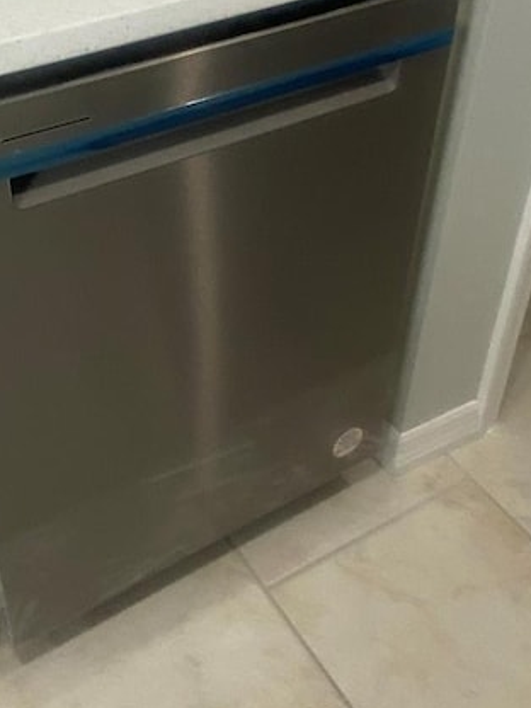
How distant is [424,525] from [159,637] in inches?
18.2

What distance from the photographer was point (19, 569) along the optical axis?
125cm

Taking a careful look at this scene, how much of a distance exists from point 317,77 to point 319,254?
25 cm

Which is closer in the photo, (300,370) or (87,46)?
(87,46)

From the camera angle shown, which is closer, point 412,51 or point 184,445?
point 412,51

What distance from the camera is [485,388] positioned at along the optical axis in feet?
5.64

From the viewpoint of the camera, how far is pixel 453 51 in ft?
3.94

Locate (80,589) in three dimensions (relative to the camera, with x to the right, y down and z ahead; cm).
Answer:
(-25, 31, 135)

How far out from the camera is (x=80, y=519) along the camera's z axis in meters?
1.26

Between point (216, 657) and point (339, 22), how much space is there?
0.91 metres

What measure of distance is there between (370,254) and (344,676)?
60 centimetres

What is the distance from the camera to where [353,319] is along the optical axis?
135 centimetres

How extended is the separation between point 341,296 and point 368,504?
19.6 inches

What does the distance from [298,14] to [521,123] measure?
447 millimetres

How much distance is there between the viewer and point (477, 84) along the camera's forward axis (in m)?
1.24

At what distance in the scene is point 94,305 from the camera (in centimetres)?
106

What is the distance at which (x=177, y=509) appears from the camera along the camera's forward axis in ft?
4.51

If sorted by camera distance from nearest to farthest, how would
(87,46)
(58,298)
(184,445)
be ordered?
1. (87,46)
2. (58,298)
3. (184,445)

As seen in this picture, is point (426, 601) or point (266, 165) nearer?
point (266, 165)

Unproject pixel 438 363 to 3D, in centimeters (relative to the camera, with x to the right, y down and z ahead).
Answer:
(27, 1, 160)

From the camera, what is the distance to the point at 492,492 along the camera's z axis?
5.62 feet

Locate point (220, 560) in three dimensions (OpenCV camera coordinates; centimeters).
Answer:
(-7, 32, 158)

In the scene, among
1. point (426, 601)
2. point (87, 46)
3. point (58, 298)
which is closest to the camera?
point (87, 46)
